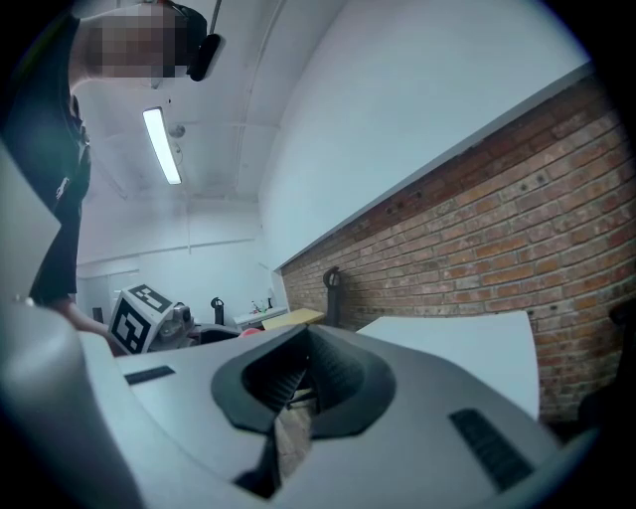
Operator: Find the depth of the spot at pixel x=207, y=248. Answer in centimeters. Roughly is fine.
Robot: ~220 centimeters.
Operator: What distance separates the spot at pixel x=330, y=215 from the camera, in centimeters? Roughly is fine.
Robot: ~104 centimeters.
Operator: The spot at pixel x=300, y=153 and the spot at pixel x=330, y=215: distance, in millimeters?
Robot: ~760 millimeters.
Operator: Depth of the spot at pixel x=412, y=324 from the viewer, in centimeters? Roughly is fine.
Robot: ~65 centimeters.
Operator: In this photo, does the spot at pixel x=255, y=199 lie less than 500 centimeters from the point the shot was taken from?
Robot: Yes.
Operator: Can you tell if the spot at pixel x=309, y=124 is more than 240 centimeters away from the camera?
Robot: No.
